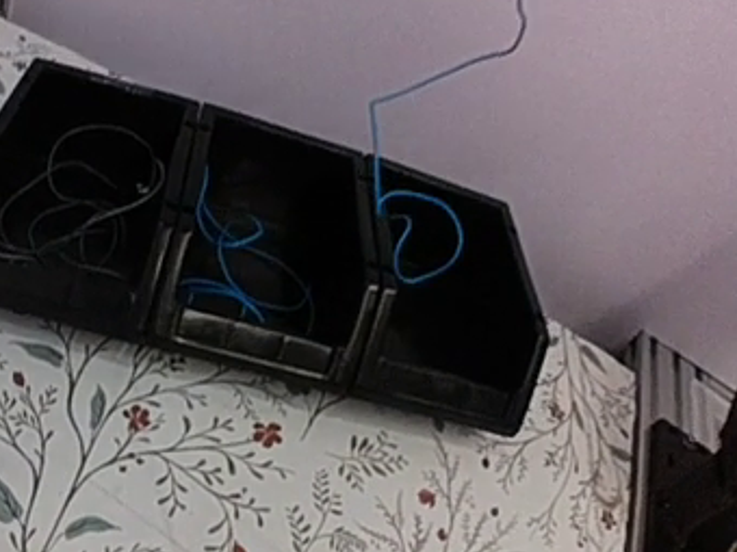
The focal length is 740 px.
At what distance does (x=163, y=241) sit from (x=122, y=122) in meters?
0.143

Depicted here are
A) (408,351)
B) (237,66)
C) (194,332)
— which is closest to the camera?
(194,332)

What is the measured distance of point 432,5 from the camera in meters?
0.579

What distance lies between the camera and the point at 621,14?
0.541 metres

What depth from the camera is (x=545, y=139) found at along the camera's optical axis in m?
0.616

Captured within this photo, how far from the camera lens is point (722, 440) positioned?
0.440m

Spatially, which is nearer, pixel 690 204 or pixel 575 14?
pixel 575 14

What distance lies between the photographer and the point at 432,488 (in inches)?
17.20

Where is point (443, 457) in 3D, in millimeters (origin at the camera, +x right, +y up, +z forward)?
(49, -114, 458)

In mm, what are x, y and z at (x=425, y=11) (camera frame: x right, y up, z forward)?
(52, 216, 584)

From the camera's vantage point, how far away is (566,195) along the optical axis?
637 mm

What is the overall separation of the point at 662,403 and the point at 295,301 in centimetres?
34.3

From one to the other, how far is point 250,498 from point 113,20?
49.9cm

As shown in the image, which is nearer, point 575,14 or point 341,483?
point 341,483

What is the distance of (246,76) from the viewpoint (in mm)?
659

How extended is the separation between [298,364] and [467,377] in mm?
139

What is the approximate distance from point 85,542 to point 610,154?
0.502 m

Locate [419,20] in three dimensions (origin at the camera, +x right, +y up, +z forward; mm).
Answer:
(47, 210, 589)

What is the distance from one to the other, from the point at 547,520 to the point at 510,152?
1.029 ft

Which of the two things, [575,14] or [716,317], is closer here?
[575,14]

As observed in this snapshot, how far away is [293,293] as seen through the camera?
0.497m

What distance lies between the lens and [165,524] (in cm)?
34.4

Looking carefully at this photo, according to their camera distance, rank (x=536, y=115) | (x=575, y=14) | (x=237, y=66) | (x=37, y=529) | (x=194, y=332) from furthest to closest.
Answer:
(x=237, y=66)
(x=536, y=115)
(x=575, y=14)
(x=194, y=332)
(x=37, y=529)
